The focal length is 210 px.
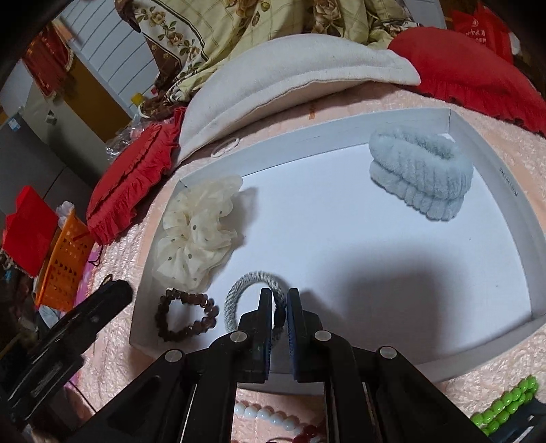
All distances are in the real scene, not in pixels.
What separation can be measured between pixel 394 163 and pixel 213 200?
0.144 meters

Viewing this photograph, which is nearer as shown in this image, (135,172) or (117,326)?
(117,326)

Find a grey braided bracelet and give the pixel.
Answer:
(246, 290)

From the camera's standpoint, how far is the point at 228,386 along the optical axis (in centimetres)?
5.3

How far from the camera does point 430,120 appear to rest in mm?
145

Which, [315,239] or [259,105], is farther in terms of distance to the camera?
[259,105]

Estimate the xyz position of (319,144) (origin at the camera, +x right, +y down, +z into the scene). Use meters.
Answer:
(0.047, -0.101, 0.197)

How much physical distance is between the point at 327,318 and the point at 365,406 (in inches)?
3.32

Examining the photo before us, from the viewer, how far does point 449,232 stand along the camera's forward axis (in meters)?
0.112

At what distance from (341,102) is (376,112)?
4.69 inches

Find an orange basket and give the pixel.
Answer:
(65,266)

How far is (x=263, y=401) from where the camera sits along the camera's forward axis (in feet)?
0.370

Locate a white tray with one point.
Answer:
(512, 204)

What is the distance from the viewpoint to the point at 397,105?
19.8 centimetres

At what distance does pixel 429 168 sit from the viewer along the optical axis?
9.5cm

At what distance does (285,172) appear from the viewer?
212 millimetres

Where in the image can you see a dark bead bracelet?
(186,315)

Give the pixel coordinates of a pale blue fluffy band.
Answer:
(421, 174)

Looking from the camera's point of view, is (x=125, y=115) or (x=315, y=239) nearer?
(x=315, y=239)

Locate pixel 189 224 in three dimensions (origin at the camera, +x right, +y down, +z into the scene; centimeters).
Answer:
(-8.3, -1.7, 19.2)

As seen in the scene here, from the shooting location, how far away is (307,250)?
156mm

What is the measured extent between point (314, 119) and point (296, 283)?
0.225m

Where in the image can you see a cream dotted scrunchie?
[196, 232]
